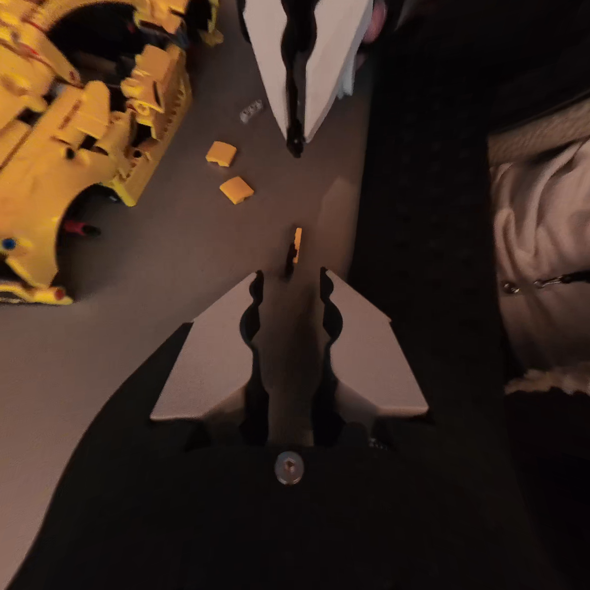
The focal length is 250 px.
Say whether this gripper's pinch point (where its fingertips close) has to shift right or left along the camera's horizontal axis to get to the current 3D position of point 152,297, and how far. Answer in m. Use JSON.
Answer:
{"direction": "left", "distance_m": 0.084}

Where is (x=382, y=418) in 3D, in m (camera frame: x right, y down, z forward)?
(0.022, 0.031, 0.063)

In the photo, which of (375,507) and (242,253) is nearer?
(375,507)

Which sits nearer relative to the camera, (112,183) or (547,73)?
(112,183)

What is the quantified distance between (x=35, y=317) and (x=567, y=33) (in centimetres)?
39.8

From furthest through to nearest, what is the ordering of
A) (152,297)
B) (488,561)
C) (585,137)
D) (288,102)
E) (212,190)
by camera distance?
(585,137) > (212,190) > (152,297) > (288,102) > (488,561)

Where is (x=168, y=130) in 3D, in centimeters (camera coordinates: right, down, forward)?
(-8.6, -11.1, 16.7)

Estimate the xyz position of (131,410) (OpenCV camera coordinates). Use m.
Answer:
(-0.042, 0.030, 0.064)

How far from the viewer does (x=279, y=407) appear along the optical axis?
141 millimetres

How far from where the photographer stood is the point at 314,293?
0.535 ft

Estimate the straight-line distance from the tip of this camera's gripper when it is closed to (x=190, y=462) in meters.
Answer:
0.115

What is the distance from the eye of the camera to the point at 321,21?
0.366 ft

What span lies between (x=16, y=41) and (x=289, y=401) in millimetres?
205

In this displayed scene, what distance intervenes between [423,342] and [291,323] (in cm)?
7.9

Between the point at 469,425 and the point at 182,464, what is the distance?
0.066 meters

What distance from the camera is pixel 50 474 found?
116mm

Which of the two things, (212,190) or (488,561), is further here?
(212,190)

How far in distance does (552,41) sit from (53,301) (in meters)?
0.374

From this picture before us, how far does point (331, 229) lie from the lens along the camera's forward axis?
178 millimetres

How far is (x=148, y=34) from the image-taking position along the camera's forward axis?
0.464 feet

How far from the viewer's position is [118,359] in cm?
13.4

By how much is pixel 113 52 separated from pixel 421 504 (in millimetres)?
254

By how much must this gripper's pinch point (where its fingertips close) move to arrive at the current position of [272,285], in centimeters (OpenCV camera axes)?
(-1.5, 0.8, 0.7)

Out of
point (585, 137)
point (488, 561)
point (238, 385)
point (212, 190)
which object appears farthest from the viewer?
point (585, 137)

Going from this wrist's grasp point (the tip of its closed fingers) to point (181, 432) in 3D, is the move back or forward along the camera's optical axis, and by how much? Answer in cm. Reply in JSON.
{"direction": "back", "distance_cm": 9.3}

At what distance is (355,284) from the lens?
16.0cm

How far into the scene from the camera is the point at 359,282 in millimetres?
157
